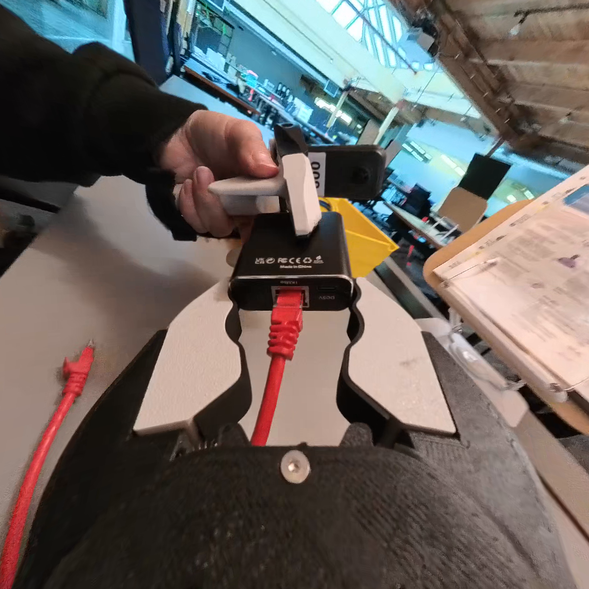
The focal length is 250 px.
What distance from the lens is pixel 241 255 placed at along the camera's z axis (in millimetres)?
118

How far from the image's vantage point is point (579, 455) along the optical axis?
197.2cm

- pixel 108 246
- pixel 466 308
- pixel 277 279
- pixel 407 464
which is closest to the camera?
pixel 407 464

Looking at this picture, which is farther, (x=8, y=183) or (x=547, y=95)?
(x=547, y=95)

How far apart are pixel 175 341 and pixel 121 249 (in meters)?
0.24

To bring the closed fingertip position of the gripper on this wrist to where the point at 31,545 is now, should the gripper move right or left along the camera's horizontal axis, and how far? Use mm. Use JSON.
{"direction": "left", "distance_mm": 46}

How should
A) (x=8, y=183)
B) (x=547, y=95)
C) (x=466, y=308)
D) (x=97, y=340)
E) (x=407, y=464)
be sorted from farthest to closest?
(x=547, y=95)
(x=466, y=308)
(x=8, y=183)
(x=97, y=340)
(x=407, y=464)

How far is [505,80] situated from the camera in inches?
192.39

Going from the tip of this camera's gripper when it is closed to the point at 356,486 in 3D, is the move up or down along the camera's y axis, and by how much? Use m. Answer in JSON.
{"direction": "down", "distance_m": 0.045}

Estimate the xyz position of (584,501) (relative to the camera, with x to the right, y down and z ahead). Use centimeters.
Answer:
(40.1, 28.7, 34.2)

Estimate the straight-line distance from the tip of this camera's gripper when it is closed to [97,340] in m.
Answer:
0.16

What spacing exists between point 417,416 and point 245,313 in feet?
0.81

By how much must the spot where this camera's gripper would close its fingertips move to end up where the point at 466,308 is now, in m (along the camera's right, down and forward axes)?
(0.275, 0.031, 0.250)

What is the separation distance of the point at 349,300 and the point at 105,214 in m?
0.33

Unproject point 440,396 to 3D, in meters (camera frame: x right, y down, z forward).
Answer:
(0.040, 0.028, 0.068)

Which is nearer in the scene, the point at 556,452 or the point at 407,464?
the point at 407,464

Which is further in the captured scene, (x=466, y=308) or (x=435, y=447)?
(x=466, y=308)

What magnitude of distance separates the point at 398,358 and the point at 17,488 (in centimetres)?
19.1

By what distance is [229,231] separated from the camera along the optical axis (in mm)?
204

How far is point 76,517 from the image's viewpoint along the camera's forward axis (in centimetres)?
4.6

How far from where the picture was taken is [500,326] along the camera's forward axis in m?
0.37

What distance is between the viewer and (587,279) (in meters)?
0.35

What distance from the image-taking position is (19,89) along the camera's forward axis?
0.19m

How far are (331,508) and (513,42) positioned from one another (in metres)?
6.71

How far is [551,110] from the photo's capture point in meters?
4.94

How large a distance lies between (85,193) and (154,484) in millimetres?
386

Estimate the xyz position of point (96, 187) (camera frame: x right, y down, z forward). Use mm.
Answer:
(-262, -141, 328)
